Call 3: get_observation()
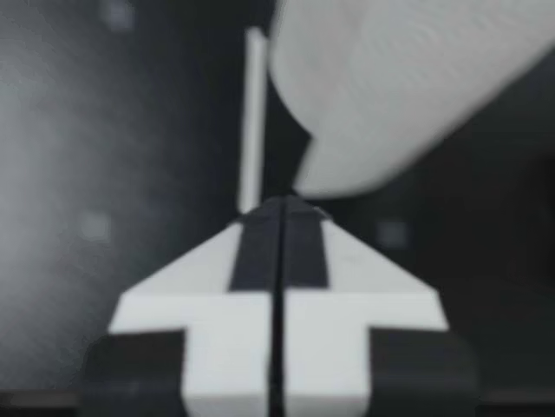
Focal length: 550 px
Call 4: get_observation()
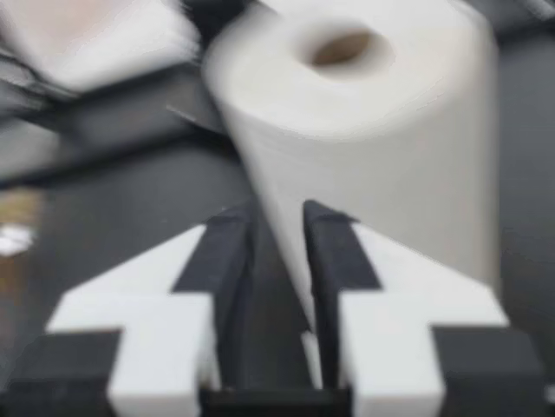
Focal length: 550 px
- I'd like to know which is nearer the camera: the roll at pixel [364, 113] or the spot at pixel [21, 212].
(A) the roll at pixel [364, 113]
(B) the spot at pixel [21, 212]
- (A)
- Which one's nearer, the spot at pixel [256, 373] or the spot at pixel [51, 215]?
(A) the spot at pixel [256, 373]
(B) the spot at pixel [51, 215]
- (A)
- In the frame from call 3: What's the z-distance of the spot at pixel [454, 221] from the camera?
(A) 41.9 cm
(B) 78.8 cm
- (A)
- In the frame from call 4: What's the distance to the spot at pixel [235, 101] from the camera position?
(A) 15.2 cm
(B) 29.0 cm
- (B)
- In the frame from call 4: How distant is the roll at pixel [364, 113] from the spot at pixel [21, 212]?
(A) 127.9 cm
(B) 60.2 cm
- (B)
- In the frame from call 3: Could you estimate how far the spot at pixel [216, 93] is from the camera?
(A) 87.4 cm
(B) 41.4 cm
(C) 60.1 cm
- (B)
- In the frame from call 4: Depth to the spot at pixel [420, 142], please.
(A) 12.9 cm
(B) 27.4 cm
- (B)
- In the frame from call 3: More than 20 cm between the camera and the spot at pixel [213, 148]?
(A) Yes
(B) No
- (A)
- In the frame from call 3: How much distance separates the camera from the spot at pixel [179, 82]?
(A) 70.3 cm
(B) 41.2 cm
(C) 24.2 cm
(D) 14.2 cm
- (B)
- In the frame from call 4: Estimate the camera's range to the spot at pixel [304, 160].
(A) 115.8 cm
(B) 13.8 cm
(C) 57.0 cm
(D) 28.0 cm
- (D)
